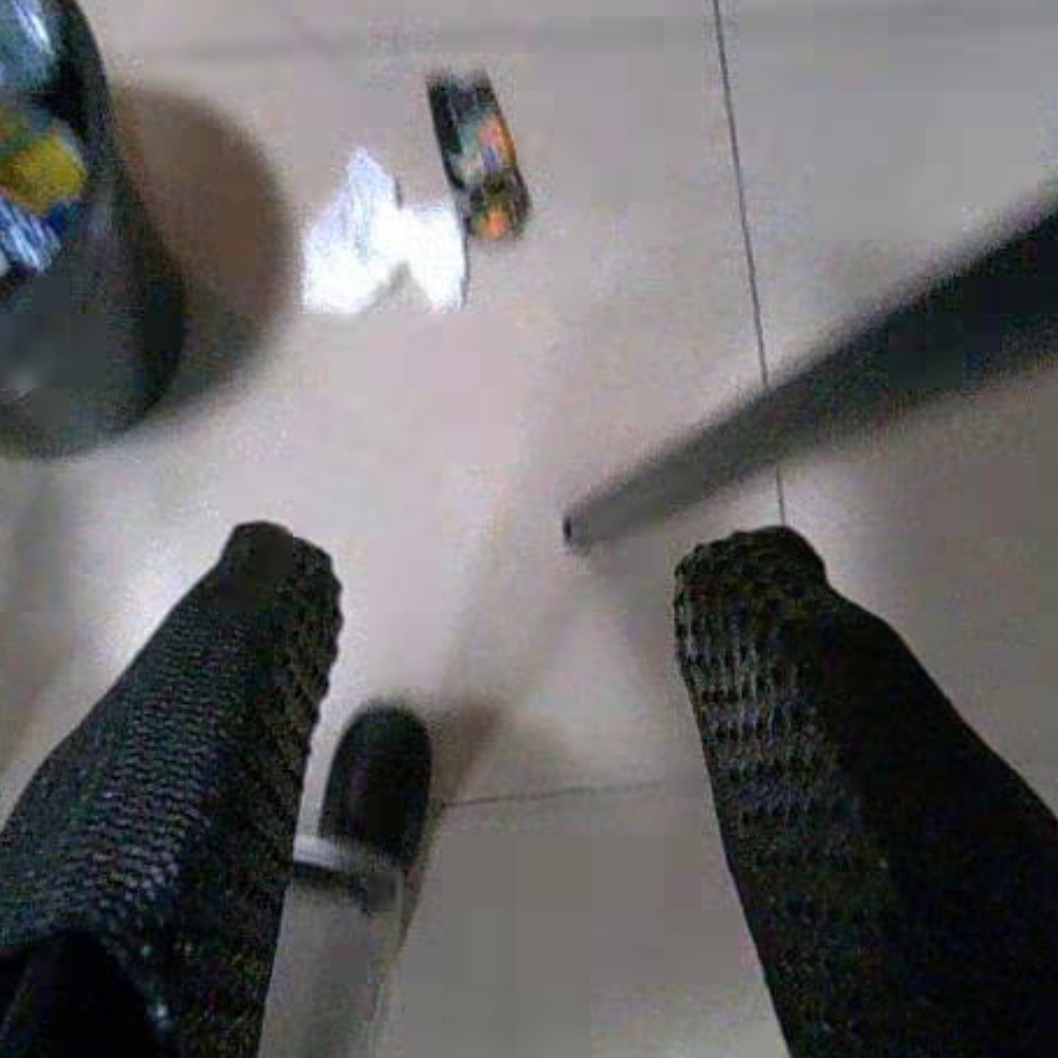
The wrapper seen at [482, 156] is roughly 4.9 centimetres across.
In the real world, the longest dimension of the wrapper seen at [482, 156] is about 11.2 centimetres.
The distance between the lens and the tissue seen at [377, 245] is 63.4 centimetres.
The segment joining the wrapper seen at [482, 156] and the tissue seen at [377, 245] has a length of 9.3 centimetres.
